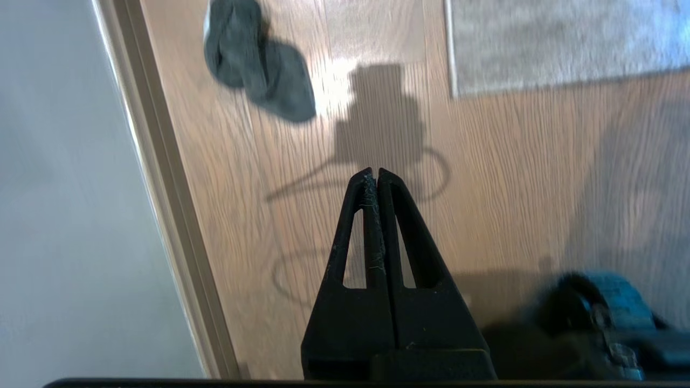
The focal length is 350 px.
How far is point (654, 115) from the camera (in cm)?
48.3
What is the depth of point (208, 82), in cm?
49.0
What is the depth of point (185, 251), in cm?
51.1
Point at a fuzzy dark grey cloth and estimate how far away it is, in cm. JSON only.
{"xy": [255, 63], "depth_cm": 41.3}
